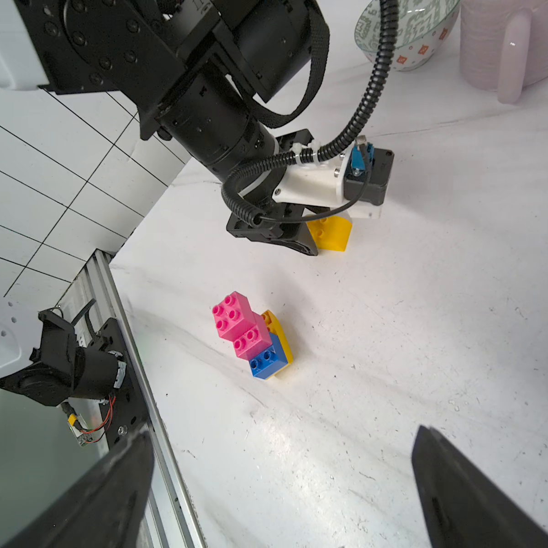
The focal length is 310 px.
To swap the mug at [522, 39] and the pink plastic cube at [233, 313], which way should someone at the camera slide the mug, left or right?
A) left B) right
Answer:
A) left
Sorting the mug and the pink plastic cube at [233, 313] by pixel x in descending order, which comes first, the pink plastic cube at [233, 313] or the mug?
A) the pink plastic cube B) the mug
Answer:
B) the mug
